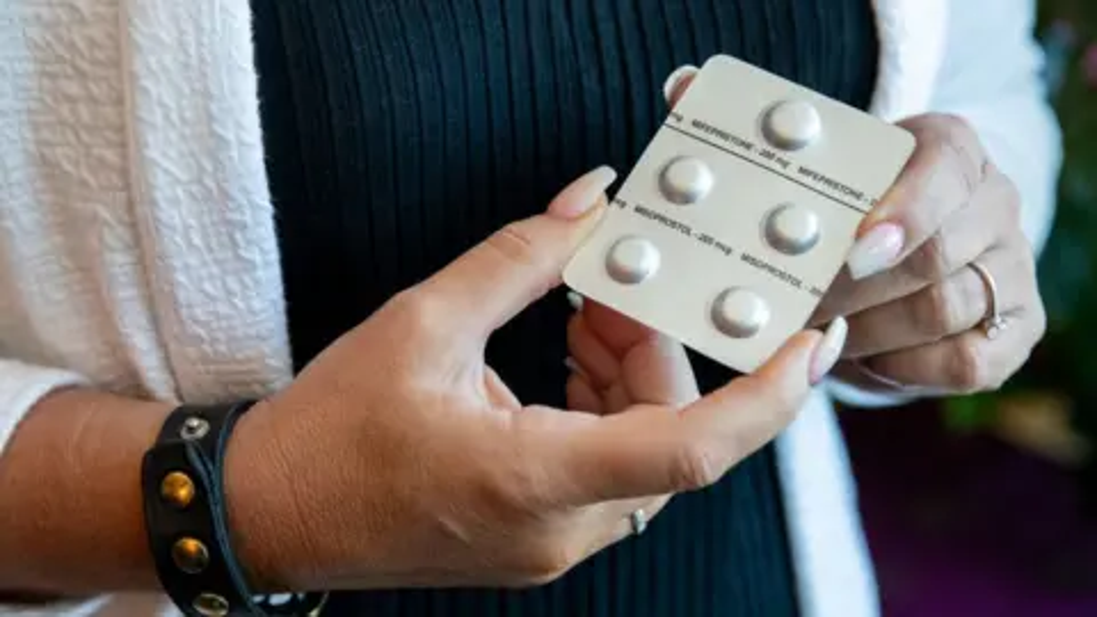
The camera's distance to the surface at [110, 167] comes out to 0.533 m.
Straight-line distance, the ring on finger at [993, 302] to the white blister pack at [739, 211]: 0.101 m.
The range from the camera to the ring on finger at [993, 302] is 0.576 m.
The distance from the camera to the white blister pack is 0.509 m.
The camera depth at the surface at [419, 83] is 0.539 m.
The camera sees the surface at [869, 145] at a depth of 0.513 m.
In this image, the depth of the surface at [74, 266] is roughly 0.547 m.
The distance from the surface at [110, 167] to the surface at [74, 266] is 0.030 m.
